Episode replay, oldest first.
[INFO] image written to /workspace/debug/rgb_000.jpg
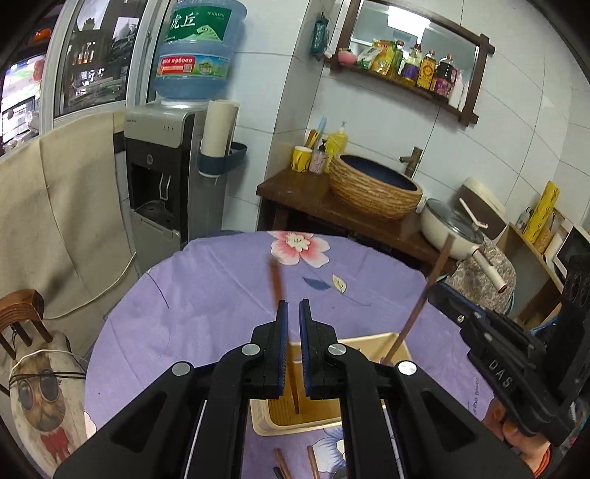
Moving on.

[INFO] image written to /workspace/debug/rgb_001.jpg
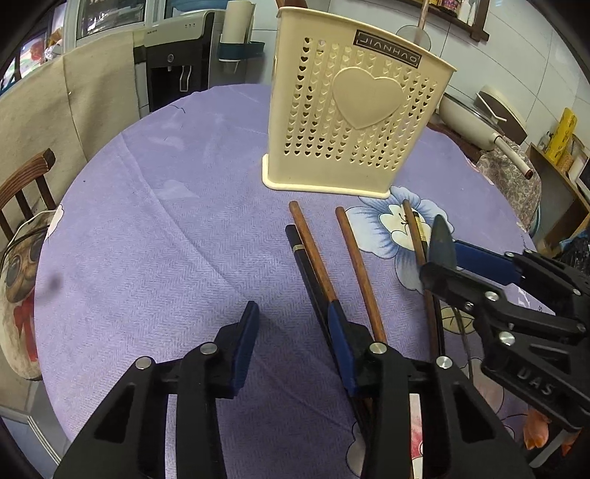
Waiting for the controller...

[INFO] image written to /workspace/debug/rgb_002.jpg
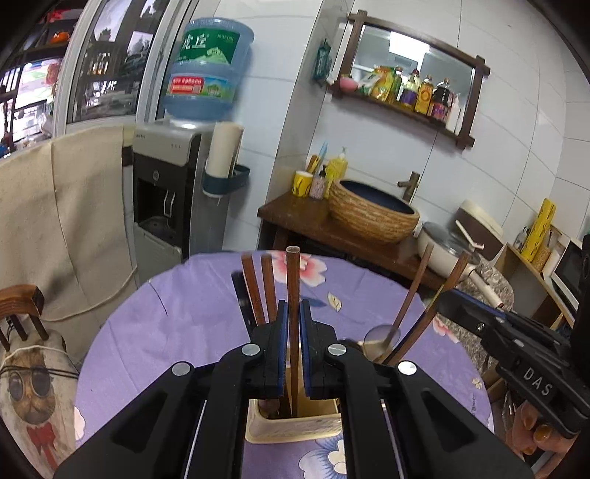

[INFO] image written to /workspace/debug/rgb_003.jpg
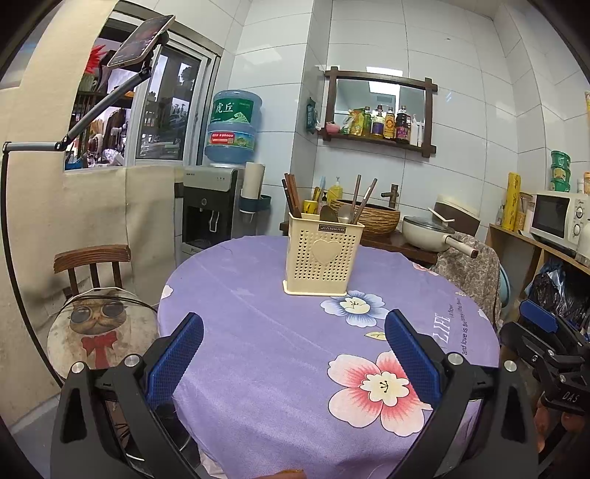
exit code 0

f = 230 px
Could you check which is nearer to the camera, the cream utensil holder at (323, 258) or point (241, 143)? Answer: The cream utensil holder at (323, 258) is the nearer one.
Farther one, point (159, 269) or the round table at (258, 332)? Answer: The more distant is point (159, 269).
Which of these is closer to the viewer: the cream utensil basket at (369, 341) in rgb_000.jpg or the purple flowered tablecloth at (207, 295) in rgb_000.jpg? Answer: The cream utensil basket is nearer the lens.
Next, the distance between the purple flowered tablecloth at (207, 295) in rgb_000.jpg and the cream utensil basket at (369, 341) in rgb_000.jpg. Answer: Straight line: 27.4 centimetres.
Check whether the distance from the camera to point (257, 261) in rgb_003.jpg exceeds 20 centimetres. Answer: yes
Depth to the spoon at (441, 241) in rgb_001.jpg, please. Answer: Looks like 11.9 centimetres.
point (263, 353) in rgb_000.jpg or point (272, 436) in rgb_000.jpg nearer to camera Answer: Point (263, 353) in rgb_000.jpg is closer.
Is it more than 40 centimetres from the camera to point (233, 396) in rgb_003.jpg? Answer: no
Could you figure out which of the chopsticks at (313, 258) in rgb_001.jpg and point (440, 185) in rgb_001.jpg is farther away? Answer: It's point (440, 185) in rgb_001.jpg.
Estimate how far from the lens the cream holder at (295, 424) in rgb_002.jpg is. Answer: 13.4 centimetres or so.
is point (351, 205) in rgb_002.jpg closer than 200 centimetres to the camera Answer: yes
